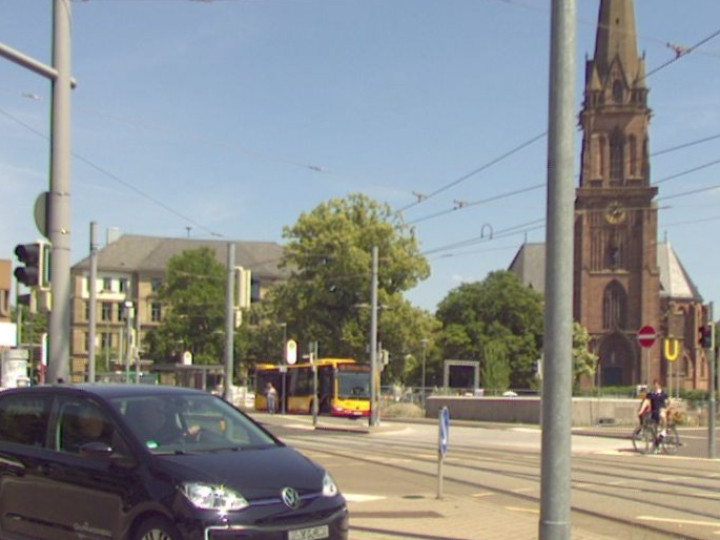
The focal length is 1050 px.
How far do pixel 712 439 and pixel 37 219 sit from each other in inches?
674

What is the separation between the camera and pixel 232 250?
50.8 feet

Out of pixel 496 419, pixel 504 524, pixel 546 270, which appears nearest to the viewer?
pixel 546 270

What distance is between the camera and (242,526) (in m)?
7.37

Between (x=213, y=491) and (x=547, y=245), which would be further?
(x=547, y=245)

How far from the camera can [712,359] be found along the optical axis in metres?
24.7

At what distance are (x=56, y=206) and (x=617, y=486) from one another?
9.23m

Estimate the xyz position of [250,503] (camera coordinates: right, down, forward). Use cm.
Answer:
(-80, 166, 750)

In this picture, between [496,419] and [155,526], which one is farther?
[496,419]

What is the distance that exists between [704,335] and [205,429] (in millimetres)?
18481

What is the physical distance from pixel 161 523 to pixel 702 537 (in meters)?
5.70

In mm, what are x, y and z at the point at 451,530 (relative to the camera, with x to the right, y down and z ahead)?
(839, 2323, 9486)

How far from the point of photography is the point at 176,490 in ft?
24.0

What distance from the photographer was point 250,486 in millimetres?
7569

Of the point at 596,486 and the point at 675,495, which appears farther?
the point at 596,486

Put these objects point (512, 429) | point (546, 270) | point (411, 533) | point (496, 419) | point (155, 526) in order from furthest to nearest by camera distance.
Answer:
point (496, 419)
point (512, 429)
point (411, 533)
point (546, 270)
point (155, 526)

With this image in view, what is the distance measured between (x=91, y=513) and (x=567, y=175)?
14.7ft

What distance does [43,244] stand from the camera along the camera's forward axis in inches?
528

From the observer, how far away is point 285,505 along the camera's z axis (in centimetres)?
776

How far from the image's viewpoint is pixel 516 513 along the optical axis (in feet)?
36.4

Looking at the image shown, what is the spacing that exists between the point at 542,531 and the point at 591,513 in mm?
3057

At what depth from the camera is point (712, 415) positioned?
24602mm

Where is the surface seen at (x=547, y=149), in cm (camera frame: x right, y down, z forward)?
(150, -93, 860)
